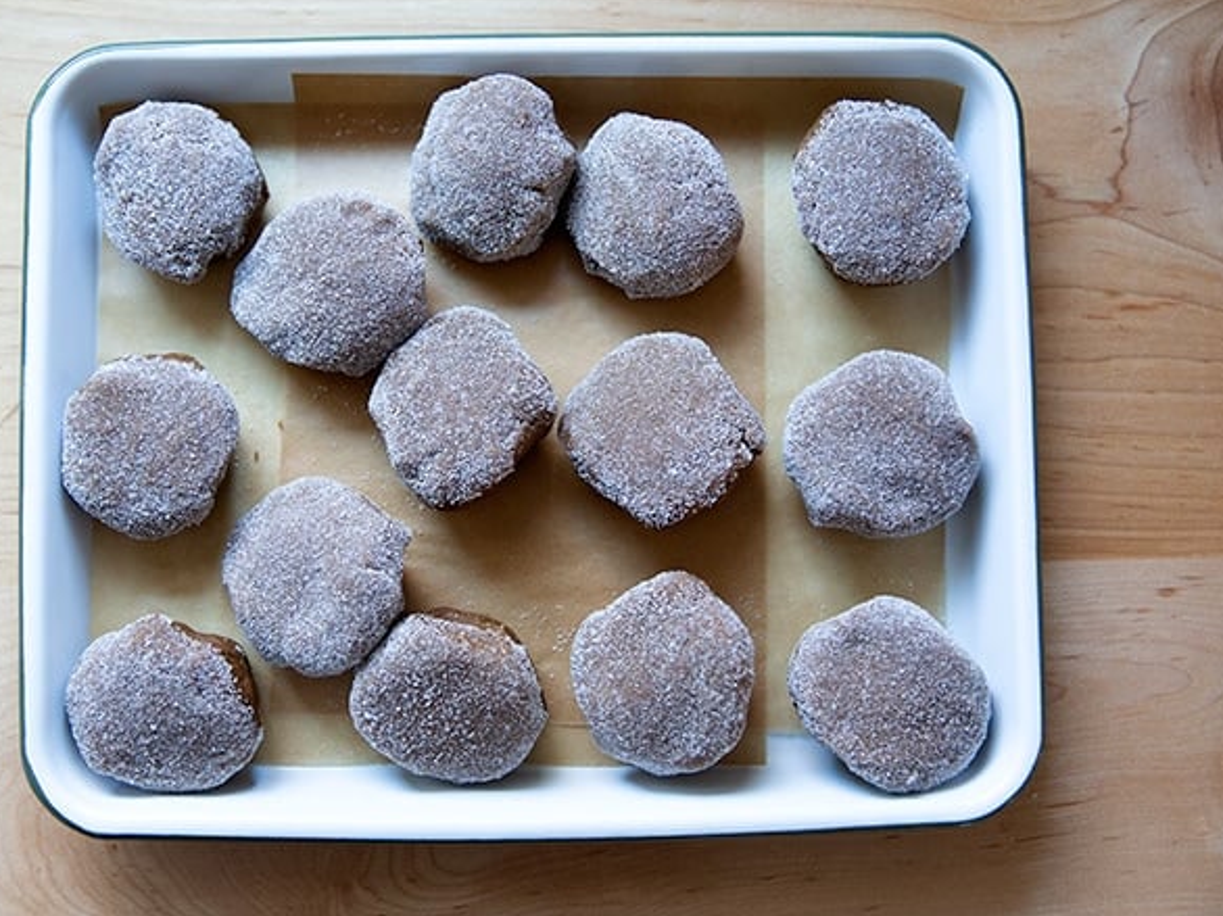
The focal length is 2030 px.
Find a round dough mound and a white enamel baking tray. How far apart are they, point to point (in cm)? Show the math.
Round dough mound: at (664, 675), depth ≈ 66.1 cm
White enamel baking tray: at (531, 793), depth ≈ 67.5 cm
Gap across the image ≈ 6.0 cm
Depth gap = 67.5 - 66.1 = 1.4 cm
Distance = √(gap across the image² + depth gap²) = √(6.0² + 1.4²) = 6.2 cm
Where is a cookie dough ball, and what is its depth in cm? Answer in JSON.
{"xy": [660, 428], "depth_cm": 66.7}
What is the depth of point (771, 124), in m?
0.70
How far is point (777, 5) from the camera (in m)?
0.70
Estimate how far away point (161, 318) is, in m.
0.70
